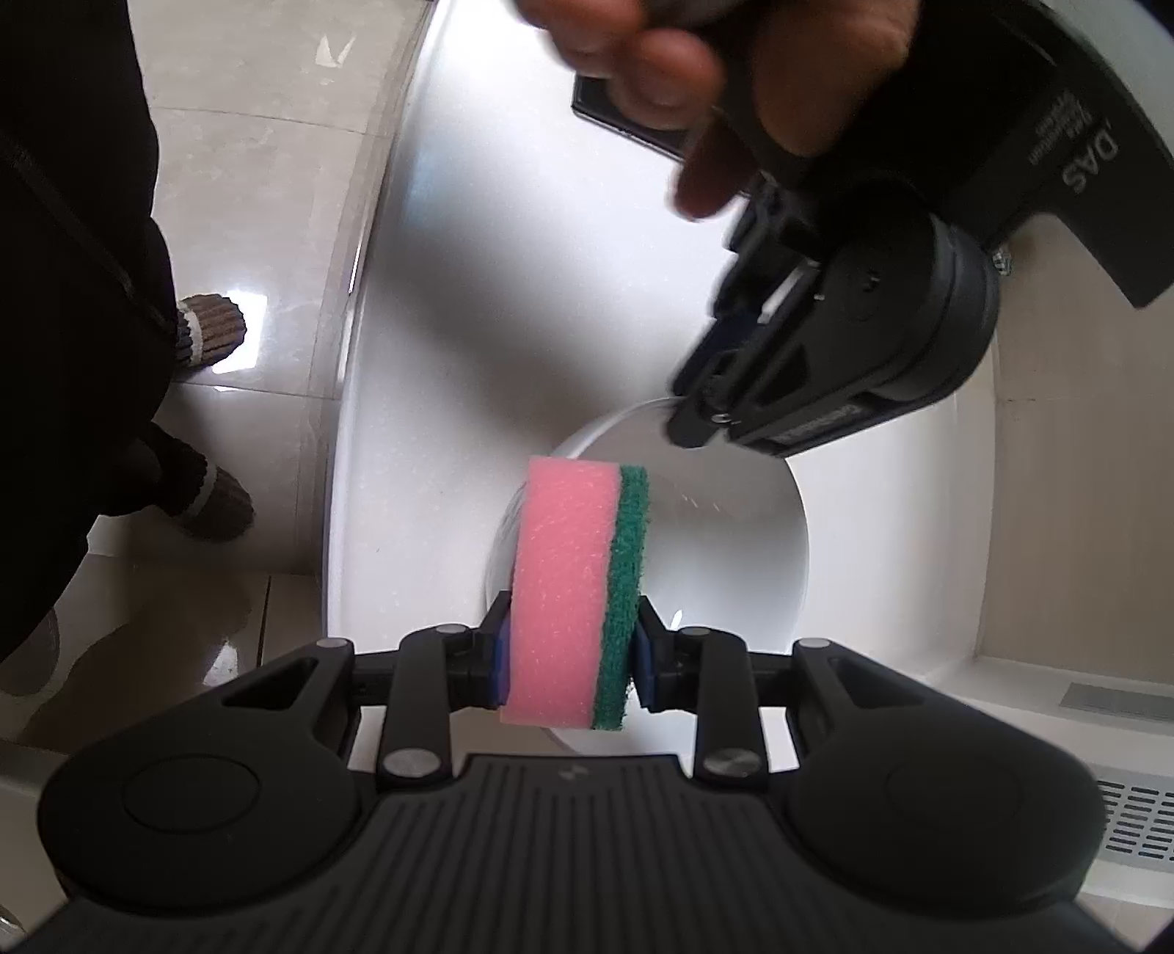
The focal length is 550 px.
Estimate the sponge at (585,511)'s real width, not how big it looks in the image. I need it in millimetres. Roughly 26 millimetres.
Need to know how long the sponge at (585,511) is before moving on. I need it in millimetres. Roughly 58 millimetres.
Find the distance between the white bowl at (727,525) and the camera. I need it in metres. Roughly 0.257 metres.
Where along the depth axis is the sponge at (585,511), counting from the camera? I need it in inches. Roughly 4.6 inches.
